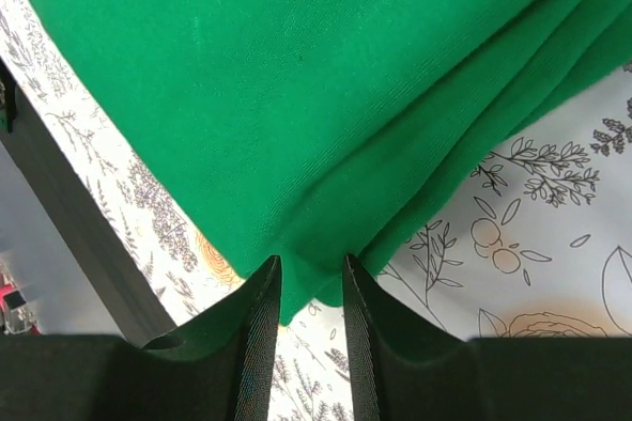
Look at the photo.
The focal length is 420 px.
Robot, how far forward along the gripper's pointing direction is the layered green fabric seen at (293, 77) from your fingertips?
0.033 meters
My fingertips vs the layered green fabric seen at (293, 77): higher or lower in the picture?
lower
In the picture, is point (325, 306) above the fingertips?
no
